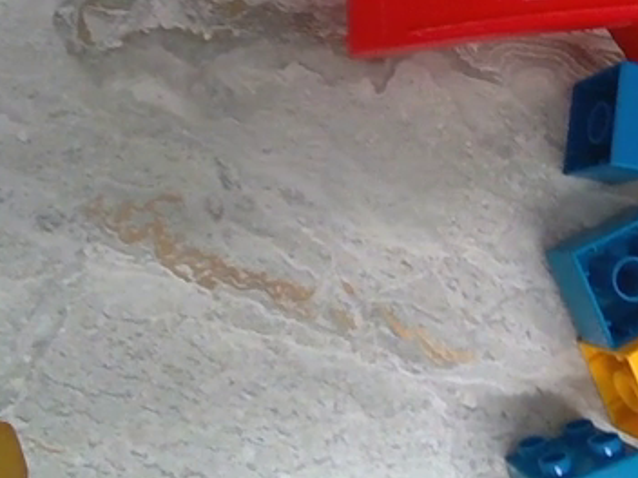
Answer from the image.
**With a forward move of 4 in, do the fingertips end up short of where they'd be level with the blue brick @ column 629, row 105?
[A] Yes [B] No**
[A]

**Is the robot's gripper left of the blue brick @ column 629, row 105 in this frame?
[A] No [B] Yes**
[B]

